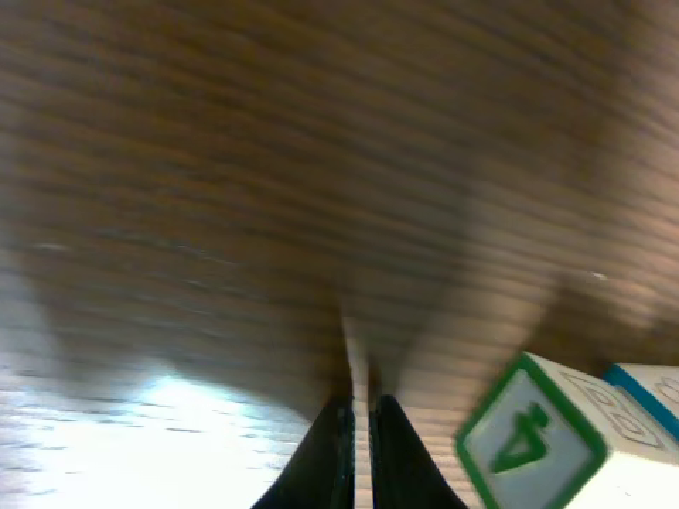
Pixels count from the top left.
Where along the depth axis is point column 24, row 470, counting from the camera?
The camera is 8.4 centimeters from point column 24, row 470.

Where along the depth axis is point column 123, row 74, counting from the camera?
Roughly 6.1 centimeters from the viewpoint.

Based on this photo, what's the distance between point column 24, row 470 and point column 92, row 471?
approx 1.1 centimeters

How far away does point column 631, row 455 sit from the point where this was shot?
7.6 centimeters, roughly.

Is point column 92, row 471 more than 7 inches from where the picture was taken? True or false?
False

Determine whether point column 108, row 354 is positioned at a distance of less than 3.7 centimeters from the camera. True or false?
False

